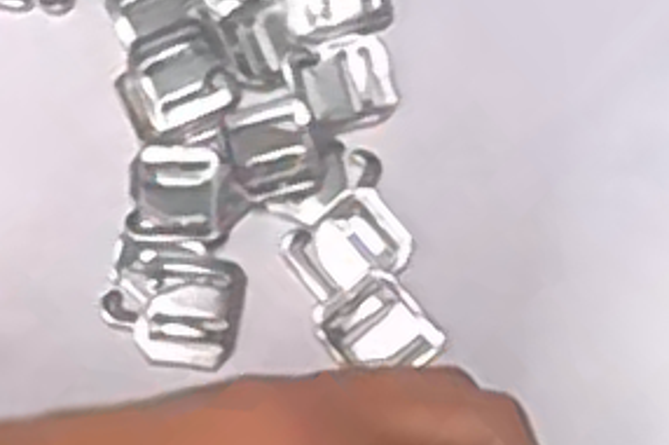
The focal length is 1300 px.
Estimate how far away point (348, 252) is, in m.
0.407
